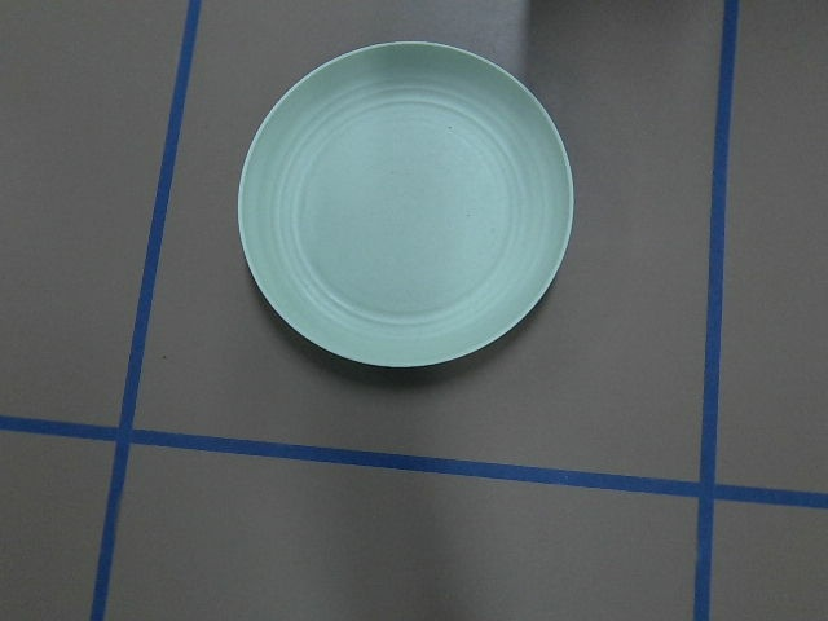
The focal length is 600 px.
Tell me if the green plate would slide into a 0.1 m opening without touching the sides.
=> No.
